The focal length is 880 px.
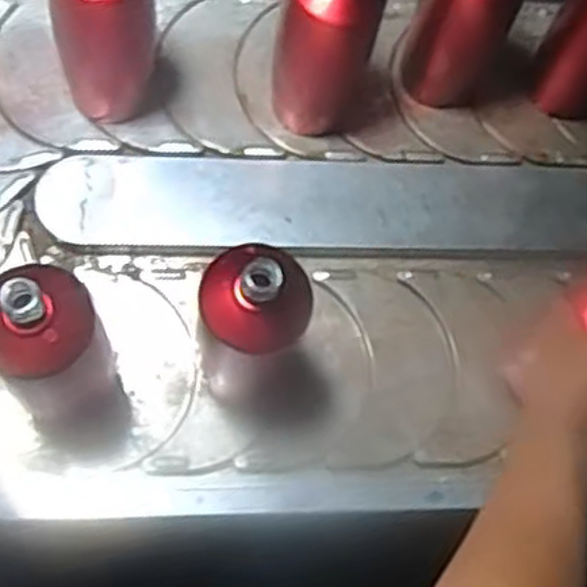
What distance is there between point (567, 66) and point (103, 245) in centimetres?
46.9

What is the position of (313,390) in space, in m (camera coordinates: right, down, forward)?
(0.017, 0.085, 0.763)

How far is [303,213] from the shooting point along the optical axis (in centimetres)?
79.6

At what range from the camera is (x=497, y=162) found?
855mm

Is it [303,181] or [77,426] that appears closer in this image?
[77,426]

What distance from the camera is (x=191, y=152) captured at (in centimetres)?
81.8

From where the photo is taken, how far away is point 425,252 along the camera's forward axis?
2.669ft

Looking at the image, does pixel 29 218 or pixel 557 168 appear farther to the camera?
pixel 557 168

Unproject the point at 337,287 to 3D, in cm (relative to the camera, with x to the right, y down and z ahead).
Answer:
(4.0, -0.5, 79.5)

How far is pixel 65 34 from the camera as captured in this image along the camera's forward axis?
0.773m

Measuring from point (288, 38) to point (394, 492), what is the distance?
41.0cm

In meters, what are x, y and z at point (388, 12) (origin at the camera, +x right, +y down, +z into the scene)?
(0.096, -0.282, 0.903)

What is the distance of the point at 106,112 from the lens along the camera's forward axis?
2.652 ft

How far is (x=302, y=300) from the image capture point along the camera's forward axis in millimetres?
591

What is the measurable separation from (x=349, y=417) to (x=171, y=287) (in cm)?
19.5

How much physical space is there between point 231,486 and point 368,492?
0.114m

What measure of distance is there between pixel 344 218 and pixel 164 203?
16.2cm

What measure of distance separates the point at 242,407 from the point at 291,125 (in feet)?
0.918

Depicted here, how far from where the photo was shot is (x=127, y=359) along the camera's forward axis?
75.3 cm

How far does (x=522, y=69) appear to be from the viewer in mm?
871
